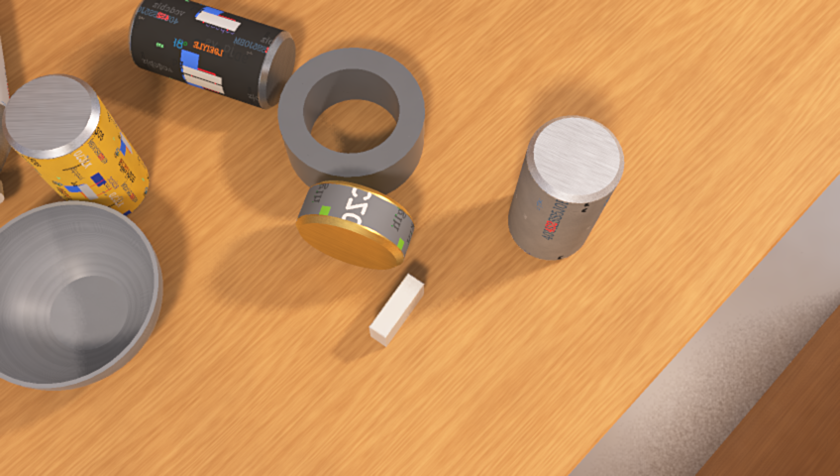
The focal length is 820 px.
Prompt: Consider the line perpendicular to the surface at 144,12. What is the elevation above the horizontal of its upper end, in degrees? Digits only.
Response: 83

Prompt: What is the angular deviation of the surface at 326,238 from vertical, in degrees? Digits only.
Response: 0

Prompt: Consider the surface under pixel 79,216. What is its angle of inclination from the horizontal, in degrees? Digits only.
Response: 76

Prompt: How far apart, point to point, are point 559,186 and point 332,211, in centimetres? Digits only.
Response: 16

